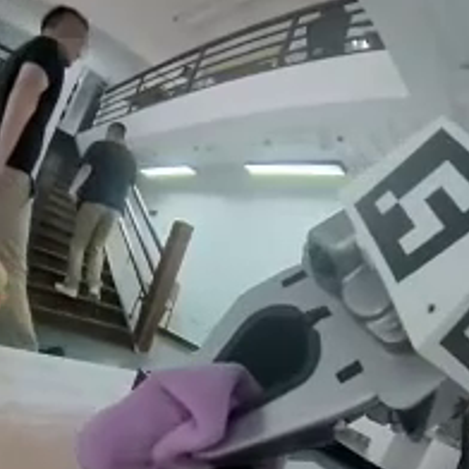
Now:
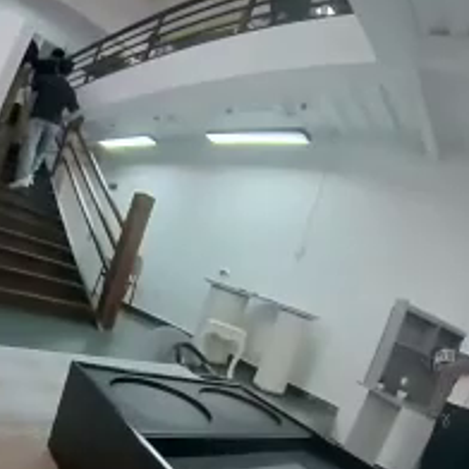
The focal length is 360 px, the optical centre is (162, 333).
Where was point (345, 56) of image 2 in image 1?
[380, 90]
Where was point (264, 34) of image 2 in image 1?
[301, 69]
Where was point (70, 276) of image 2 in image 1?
[110, 299]
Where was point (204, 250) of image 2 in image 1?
[239, 277]
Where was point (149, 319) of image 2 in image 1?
[183, 343]
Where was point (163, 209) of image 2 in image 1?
[201, 237]
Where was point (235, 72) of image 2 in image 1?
[273, 106]
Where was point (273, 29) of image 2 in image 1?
[310, 64]
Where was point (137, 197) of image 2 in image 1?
[177, 225]
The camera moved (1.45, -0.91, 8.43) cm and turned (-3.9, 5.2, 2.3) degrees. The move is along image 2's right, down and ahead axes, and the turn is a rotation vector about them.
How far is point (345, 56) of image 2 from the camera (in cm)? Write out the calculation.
Same point in image 1: (380, 90)
Lens distortion: too large to triangulate
Depth by eye ≈ 188.6 cm
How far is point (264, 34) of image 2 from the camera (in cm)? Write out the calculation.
Same point in image 1: (301, 69)
Lens distortion: too large to triangulate
Depth by eye ≈ 231.9 cm
